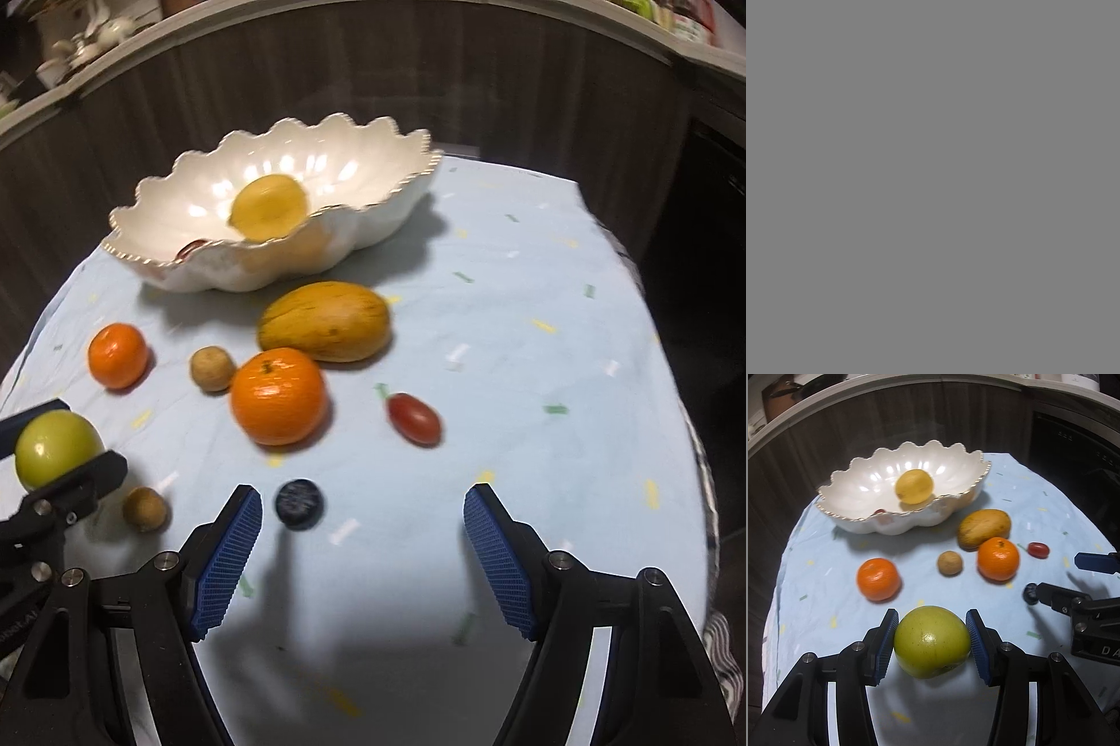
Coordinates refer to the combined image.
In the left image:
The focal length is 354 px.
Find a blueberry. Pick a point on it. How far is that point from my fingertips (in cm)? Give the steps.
Where the fingertips would meet: at (365, 493), depth ≈ 12.9 cm
Blueberry: at (299, 505), depth ≈ 14.0 cm
Ahead = object depth − fingertip depth = 14.0 − 12.9 = 1.1 cm
Right of the fingertips ≈ -2.7 cm
Down from the fingertips ≈ 0.9 cm
Total distance = √(ahead² + right² + down²) = √(1.1² + (-2.7)² + 0.9²) = 3.1 cm
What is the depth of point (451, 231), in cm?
26.3
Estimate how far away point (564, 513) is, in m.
0.135
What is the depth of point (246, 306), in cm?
22.8
